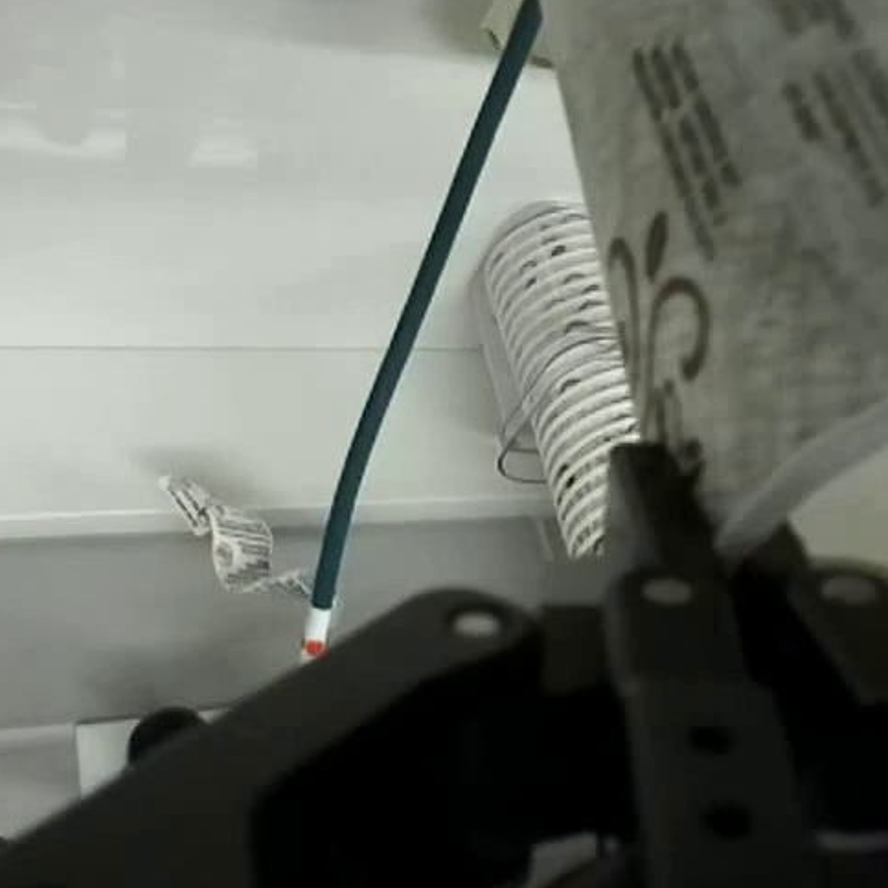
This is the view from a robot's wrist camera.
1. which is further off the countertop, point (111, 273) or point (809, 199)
point (809, 199)
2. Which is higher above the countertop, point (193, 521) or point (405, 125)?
point (193, 521)
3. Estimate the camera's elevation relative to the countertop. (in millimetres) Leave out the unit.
446
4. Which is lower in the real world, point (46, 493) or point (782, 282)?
point (46, 493)
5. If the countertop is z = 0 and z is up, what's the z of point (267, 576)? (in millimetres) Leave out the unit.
136
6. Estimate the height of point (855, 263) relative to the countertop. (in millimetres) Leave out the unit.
366
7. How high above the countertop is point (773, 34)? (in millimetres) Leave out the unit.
329
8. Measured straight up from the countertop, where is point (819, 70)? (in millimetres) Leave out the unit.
338
